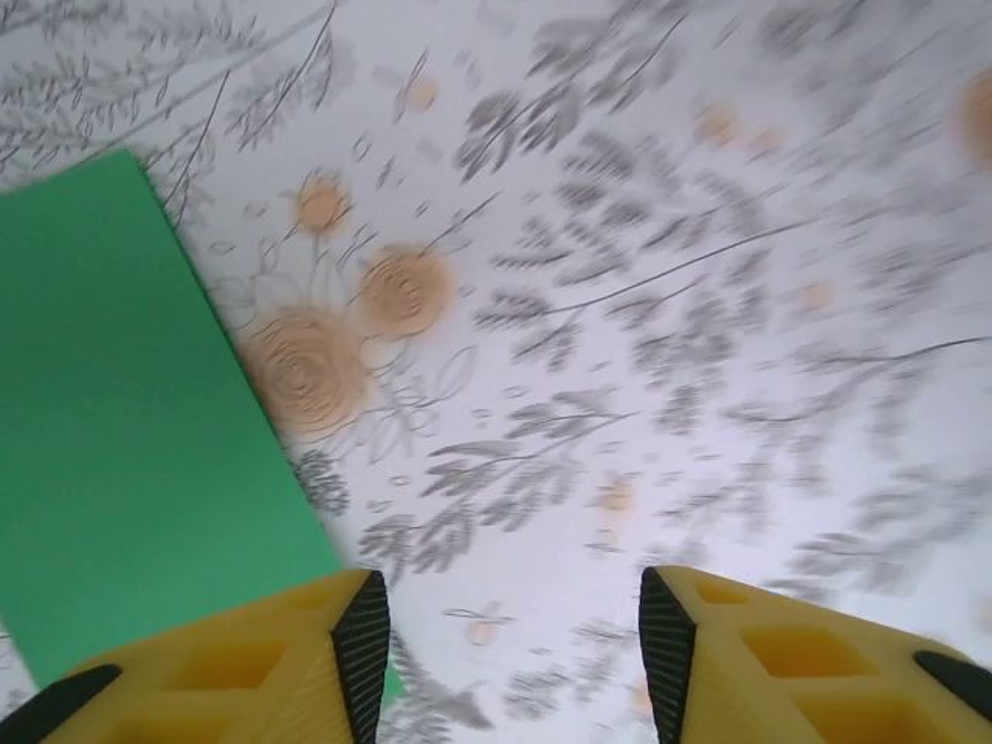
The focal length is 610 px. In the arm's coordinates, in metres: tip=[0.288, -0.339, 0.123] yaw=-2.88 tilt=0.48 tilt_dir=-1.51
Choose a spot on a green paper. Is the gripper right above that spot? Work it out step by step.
Green paper: at (132, 420)
Where the gripper would land: (477, 482)
Gap right in the picture ≈ -0.109 m
Gap up in the picture ≈ 0.023 m
Picture right, in the arm's axes = (cos(yaw), sin(yaw)) = (cos(-2.88), sin(-2.88)) = (-0.966, -0.259)
Picture up, in the arm's axes = (-sin(yaw), cos(yaw)) = (0.259, -0.966)
Move = gap right × picture right + gap up × picture up = -0.109 × (-0.966, -0.259) + 0.023 × (0.259, -0.966) = (0.111, 0.006) m
New position = tip + move = (0.288, -0.339) + (0.111, 0.006) = (0.399, -0.333) m
Distance to move = √(0.111² + 0.006²) = 0.111 m
Lined up (within 0.02 m)? 0.111 ≥ 0.02, so no
